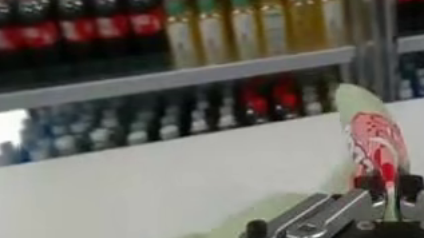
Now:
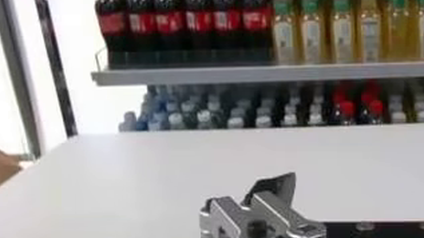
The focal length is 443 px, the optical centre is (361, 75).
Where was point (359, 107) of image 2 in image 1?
[272, 103]
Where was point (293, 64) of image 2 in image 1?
[195, 67]
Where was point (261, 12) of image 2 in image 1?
[152, 14]
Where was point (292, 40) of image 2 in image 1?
[190, 41]
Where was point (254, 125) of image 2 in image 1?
[159, 136]
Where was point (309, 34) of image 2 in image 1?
[209, 32]
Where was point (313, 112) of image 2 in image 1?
[223, 115]
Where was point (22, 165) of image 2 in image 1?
out of view
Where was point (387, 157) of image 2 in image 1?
[302, 153]
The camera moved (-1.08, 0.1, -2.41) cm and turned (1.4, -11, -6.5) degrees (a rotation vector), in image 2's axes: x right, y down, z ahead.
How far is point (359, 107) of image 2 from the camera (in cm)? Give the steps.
Same point in image 1: (272, 103)
Lens distortion: small
Without the rotation = (272, 103) rotated by (-1.4, 11, 6.5) degrees = (355, 108)
Shift in x = 355 − 359 = -4 px, too small to triangulate
Depth ≈ 123.3 cm
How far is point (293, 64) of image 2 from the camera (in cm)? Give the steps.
Same point in image 1: (195, 67)
Lens distortion: small
Without the rotation = (195, 67) rotated by (-1.4, 11, 6.5) degrees = (288, 65)
Shift in x = 288 − 293 = -5 px, too small to triangulate
Depth ≈ 112.6 cm
